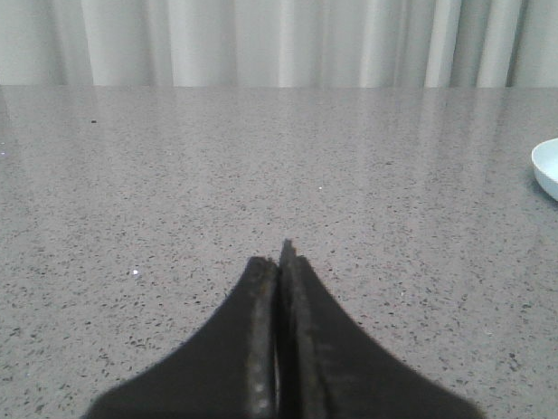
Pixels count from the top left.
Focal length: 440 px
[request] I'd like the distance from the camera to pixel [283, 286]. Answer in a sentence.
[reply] The z-distance from the camera to pixel [283, 286] is 11.1 cm.
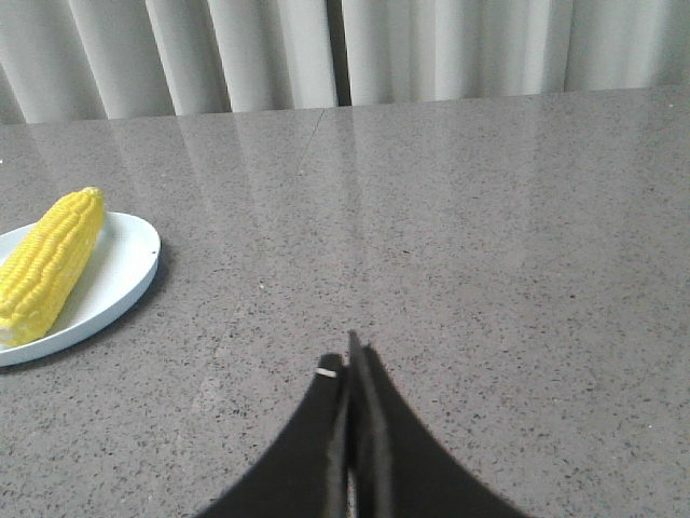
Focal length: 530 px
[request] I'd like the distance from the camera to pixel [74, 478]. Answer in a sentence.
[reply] The z-distance from the camera to pixel [74, 478] is 28.3 cm.
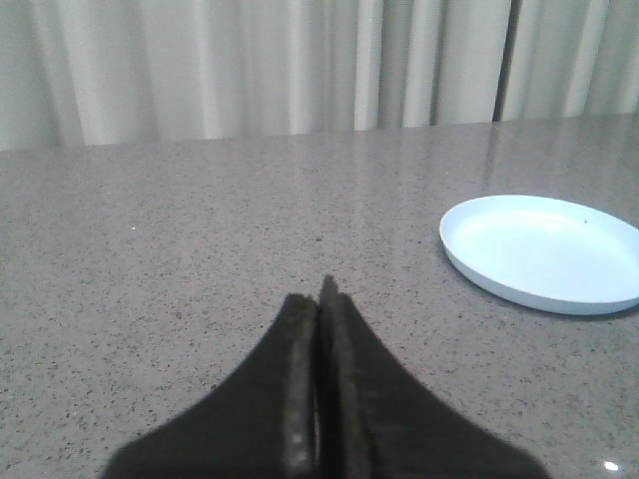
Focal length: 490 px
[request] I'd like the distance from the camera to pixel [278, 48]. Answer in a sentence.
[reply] The z-distance from the camera to pixel [278, 48] is 72.7 cm.
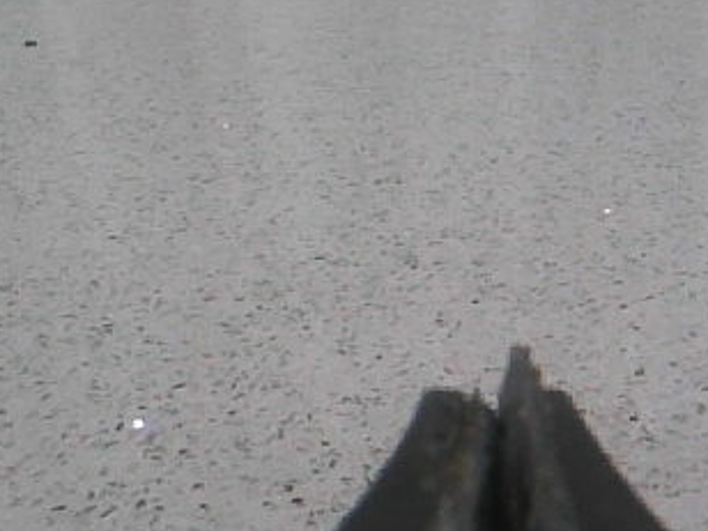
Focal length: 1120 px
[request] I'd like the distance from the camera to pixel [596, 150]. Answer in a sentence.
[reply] The z-distance from the camera to pixel [596, 150] is 40.4 cm.
